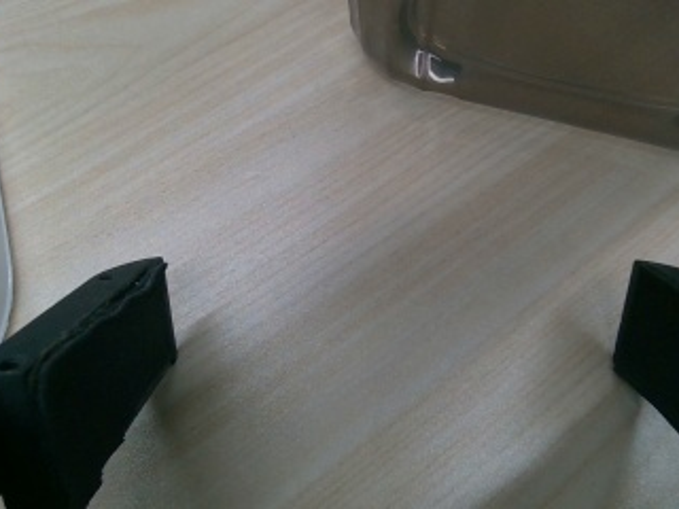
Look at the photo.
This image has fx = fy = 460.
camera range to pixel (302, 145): 12.1 centimeters.
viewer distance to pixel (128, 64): 13.6 centimeters.
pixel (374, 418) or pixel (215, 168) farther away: Pixel (215, 168).
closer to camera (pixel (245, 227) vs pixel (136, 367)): Pixel (136, 367).
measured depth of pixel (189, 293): 10.4 centimeters.
